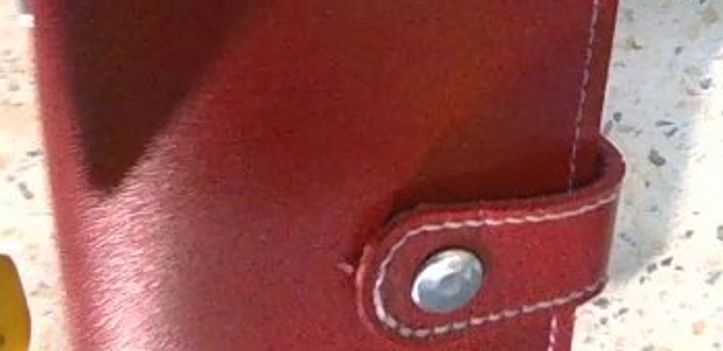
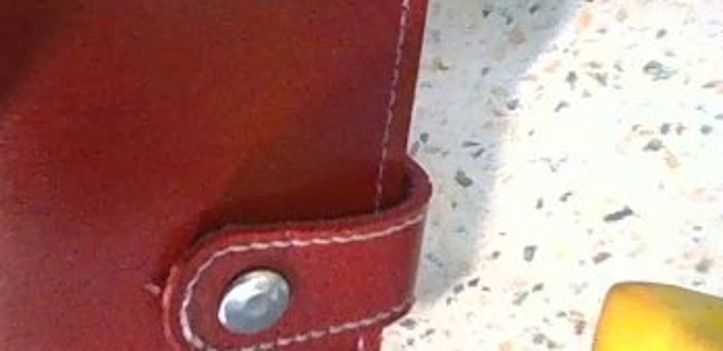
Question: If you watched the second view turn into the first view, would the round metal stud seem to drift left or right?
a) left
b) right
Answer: b) right

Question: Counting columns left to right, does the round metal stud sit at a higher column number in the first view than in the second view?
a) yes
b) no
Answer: a) yes

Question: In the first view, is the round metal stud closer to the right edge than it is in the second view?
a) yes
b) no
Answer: a) yes

